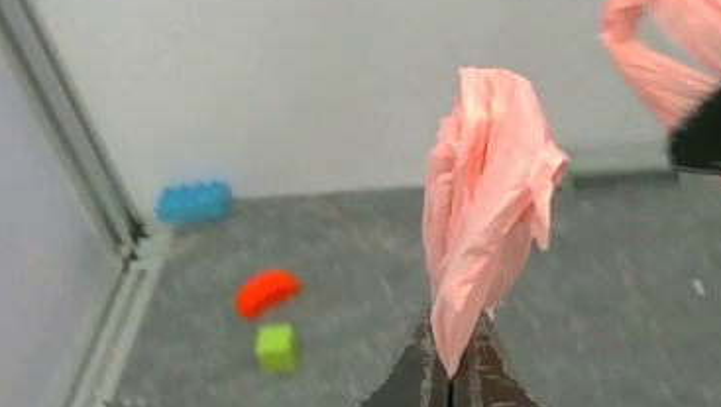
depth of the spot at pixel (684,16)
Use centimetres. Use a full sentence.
The spot at pixel (684,16) lies at roughly 22.9 centimetres from the camera.
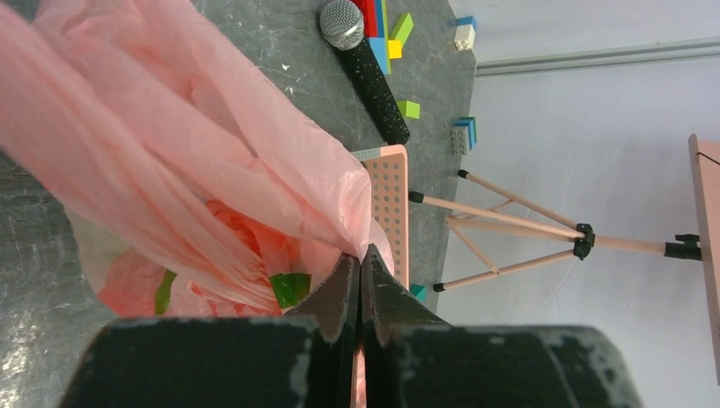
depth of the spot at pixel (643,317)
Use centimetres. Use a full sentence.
The spot at pixel (643,317) lies at roughly 70.0 centimetres from the camera.
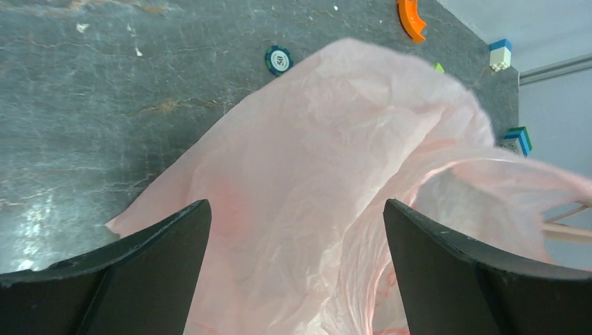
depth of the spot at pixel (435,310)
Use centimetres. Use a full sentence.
The spot at pixel (435,310) lies at roughly 9.4 centimetres from the camera.
